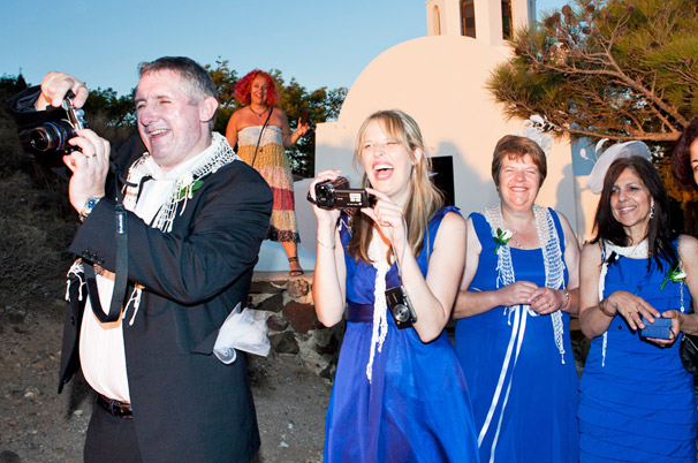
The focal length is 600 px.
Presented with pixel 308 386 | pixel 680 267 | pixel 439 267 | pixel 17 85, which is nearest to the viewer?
pixel 439 267

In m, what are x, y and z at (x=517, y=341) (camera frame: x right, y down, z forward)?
(0.88, 0.58, 3.11)

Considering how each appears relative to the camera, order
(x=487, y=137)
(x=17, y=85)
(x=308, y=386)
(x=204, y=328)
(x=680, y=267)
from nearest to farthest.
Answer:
(x=204, y=328), (x=680, y=267), (x=308, y=386), (x=487, y=137), (x=17, y=85)

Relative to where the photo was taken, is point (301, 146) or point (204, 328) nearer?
point (204, 328)

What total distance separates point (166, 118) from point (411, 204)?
1.03m

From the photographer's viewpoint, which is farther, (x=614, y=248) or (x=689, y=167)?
(x=614, y=248)

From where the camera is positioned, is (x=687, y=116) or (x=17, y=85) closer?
(x=687, y=116)

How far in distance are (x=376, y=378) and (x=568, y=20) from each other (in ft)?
17.8

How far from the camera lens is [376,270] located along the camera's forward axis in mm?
2495

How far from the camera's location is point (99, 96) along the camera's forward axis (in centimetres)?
1772

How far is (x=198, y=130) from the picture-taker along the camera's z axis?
7.11 ft

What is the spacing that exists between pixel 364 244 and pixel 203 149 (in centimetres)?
77

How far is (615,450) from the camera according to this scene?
9.44 ft

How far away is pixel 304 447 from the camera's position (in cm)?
509

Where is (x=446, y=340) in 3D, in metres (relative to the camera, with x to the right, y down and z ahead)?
(0.40, 0.44, 2.45)

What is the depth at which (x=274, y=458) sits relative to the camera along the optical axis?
4904 millimetres

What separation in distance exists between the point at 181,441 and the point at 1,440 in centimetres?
355

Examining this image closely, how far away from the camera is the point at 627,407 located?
2.89 metres

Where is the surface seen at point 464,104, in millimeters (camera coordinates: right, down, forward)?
(2077, -2282, 10582)

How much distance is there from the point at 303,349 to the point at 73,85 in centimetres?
465

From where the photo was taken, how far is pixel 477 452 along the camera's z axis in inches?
89.6

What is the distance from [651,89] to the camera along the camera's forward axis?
6.29 m

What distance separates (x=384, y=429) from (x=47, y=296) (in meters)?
5.58
